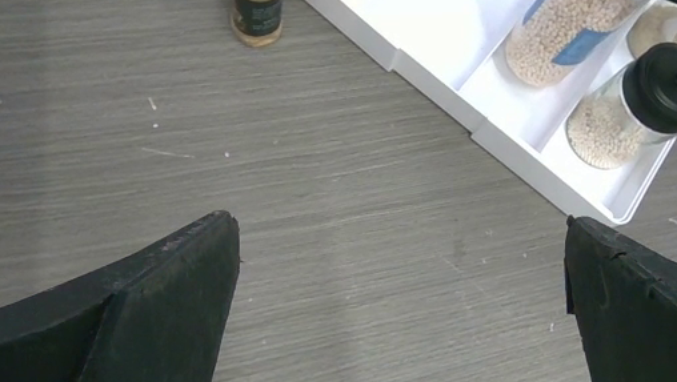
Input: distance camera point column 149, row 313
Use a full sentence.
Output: From where the picture was taken, point column 149, row 313 is about 10.3 cm away.
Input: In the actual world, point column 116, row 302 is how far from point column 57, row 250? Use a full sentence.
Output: The estimated distance from point column 57, row 250 to point column 116, row 302 is 35.1 cm.
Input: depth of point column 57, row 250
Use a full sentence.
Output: Looking through the camera, point column 57, row 250 is about 40.9 cm away.
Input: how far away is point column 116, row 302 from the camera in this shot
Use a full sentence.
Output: The camera is separated from point column 116, row 302 by 9.3 cm.
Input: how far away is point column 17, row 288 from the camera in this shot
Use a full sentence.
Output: Point column 17, row 288 has a depth from the camera of 40.0 cm.
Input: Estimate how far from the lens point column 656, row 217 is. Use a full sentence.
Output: The distance from the camera to point column 656, row 217 comes out to 46.1 cm.
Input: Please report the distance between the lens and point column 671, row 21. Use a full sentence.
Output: The distance from the camera to point column 671, row 21 comes out to 44.4 cm.
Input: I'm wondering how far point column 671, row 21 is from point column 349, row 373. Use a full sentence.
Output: The distance of point column 349, row 373 from point column 671, row 21 is about 38.1 cm.
